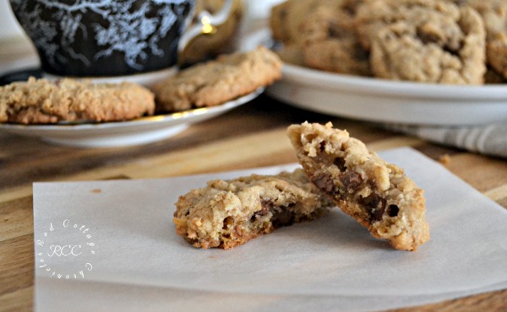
Which would the camera see as farther away: the spot at pixel x=67, y=121 or the oatmeal chocolate chip cookie at x=245, y=207?

spot at pixel x=67, y=121

How far is the blurred background cookie at x=217, y=80 from where the picture was taken, in mm? Digits only.

428

Given the spot at pixel x=5, y=250 and the spot at pixel x=55, y=166, return the one farther from the camera.

spot at pixel x=55, y=166

From where this photo was taken, how far away is the spot at pixel x=71, y=21, in mm? Digits only.

422

